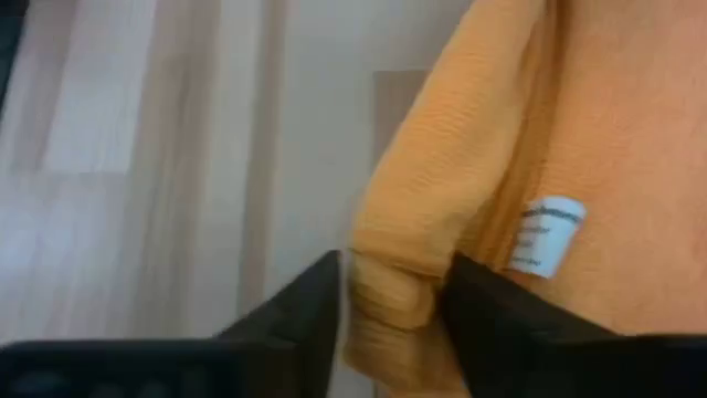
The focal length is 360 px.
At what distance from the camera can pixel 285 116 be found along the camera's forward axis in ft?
0.397

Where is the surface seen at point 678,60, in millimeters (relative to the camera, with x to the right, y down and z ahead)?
(101, -44, 111)

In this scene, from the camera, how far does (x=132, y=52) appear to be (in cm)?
13.0

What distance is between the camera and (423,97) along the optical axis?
0.099 meters

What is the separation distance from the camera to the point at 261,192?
0.116m

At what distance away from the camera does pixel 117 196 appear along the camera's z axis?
0.116 m

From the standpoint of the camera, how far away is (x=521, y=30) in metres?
0.102

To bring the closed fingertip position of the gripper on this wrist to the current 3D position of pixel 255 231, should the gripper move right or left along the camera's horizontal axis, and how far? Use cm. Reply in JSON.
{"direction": "left", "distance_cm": 4.0}

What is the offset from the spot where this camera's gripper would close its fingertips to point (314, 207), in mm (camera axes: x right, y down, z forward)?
(-23, -16, 5)

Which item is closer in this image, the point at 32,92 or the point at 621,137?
the point at 621,137

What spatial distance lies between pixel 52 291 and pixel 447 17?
0.157 m

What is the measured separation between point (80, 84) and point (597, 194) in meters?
0.176

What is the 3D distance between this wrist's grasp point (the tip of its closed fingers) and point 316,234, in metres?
0.024

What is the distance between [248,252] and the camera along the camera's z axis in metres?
0.105

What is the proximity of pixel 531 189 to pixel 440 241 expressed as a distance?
0.036 m

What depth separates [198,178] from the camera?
0.387 feet

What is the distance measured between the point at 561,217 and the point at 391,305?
0.054 meters

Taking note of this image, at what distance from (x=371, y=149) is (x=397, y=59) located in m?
0.034

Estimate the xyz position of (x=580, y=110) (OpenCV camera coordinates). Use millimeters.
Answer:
(69, -28, 109)

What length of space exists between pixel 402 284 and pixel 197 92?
0.097 metres

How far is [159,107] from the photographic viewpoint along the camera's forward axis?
12.5 cm

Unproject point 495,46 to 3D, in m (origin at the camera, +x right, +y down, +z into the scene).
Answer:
(0.039, -0.042, 0.098)

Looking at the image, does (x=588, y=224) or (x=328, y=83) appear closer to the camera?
(x=588, y=224)

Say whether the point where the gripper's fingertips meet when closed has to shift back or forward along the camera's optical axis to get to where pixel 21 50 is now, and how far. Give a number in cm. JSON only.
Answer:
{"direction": "forward", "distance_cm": 2.4}
